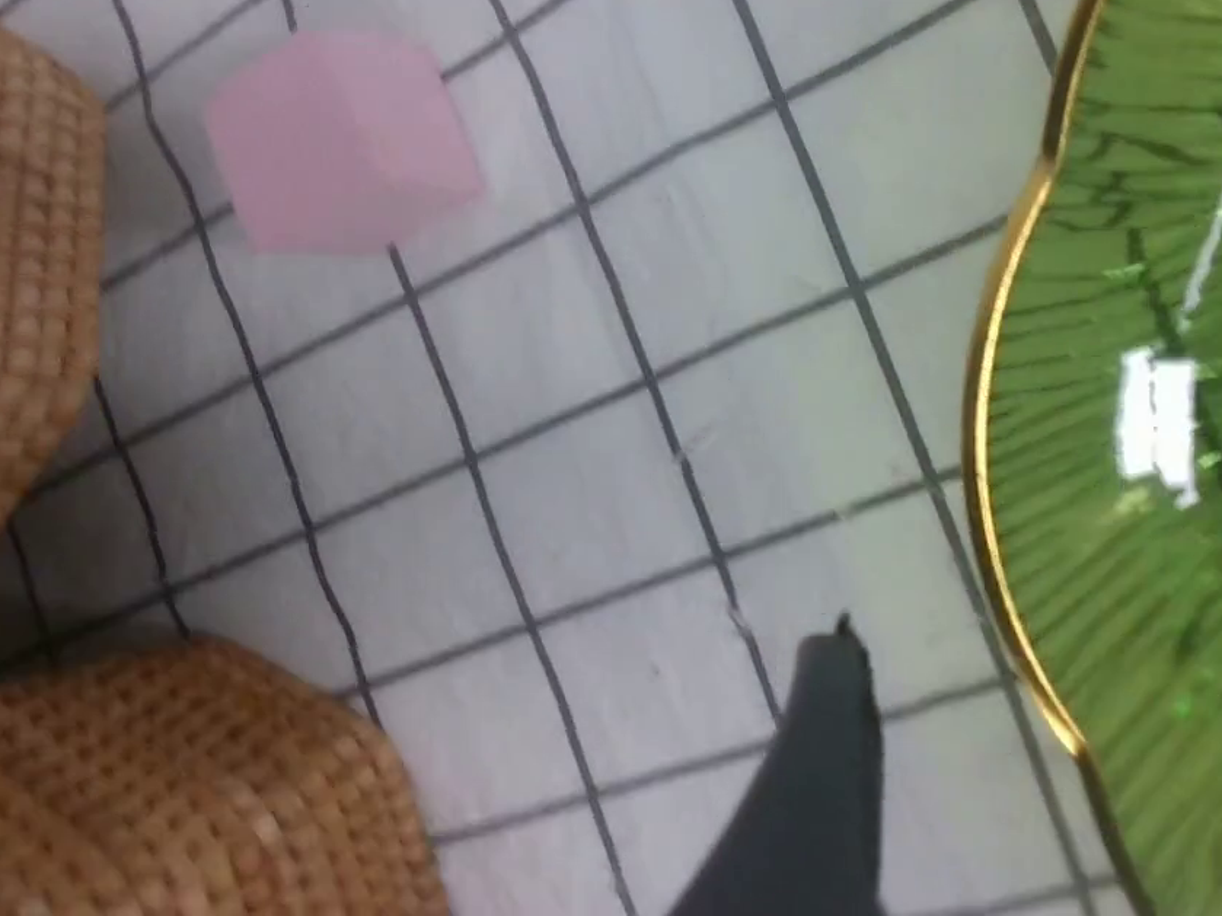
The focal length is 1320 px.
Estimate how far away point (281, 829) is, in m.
0.276
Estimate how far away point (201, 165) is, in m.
0.322
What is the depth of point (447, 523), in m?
0.300
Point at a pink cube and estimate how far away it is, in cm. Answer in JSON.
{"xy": [332, 120], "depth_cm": 26.4}
